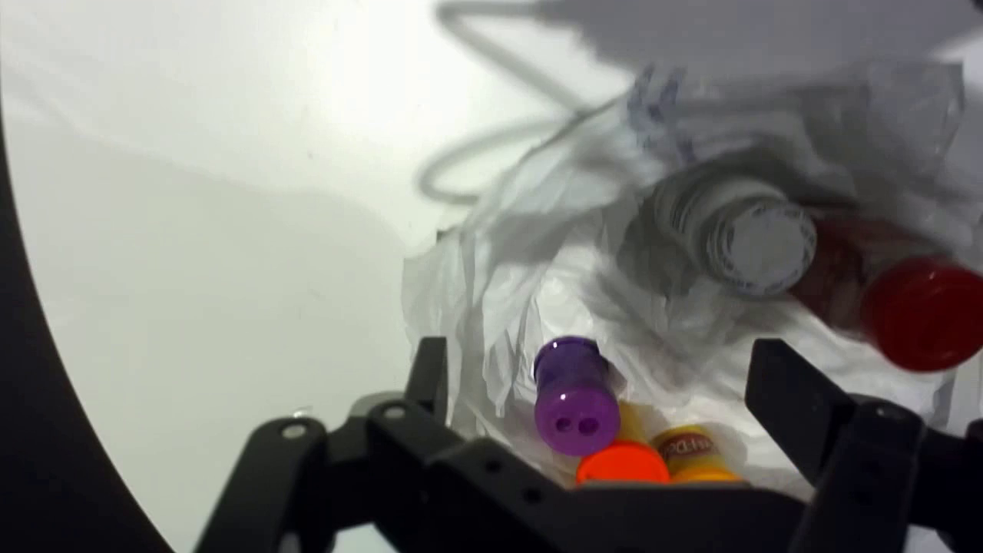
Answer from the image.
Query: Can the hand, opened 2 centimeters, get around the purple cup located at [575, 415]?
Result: no
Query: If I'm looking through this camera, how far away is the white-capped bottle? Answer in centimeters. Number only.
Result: 23
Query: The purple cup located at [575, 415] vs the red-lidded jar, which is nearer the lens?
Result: red-lidded jar
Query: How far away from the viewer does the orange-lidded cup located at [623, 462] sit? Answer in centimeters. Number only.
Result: 31
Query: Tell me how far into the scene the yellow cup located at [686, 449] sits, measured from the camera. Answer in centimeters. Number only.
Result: 34
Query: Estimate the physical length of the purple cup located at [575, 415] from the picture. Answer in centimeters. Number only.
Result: 7
